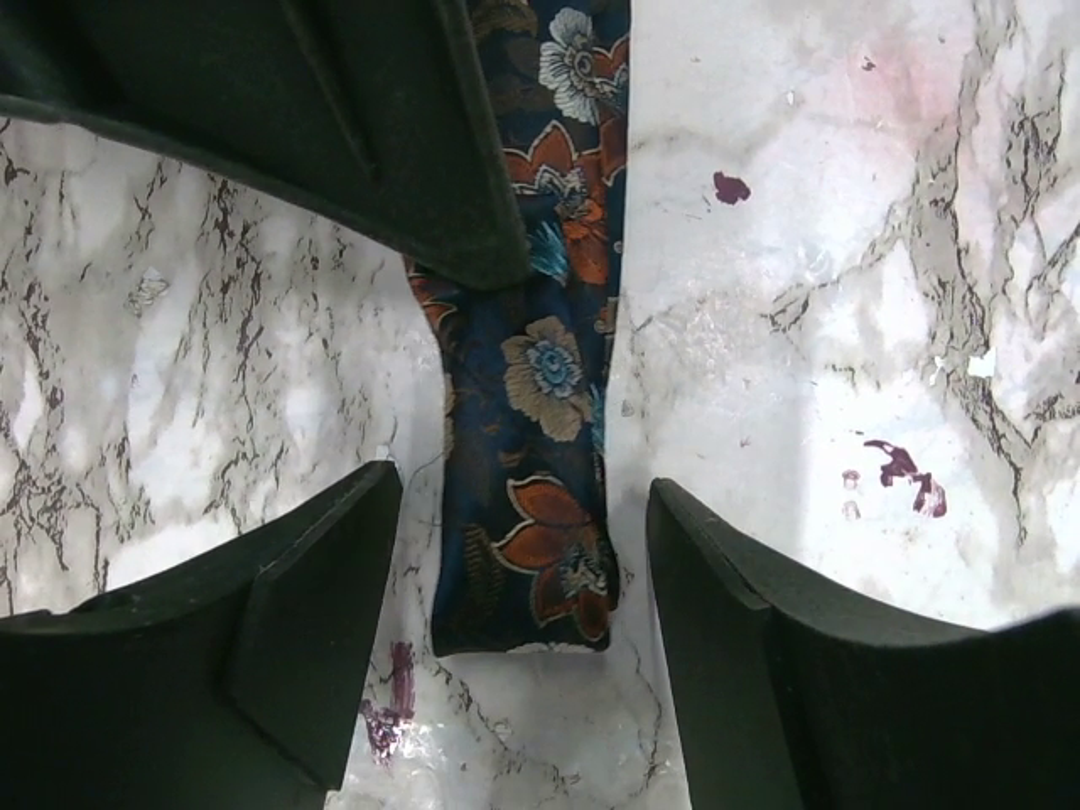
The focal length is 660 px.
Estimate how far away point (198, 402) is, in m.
0.15
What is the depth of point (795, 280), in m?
0.16
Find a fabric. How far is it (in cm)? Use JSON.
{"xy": [530, 569], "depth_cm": 13.3}
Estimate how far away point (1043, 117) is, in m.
0.17
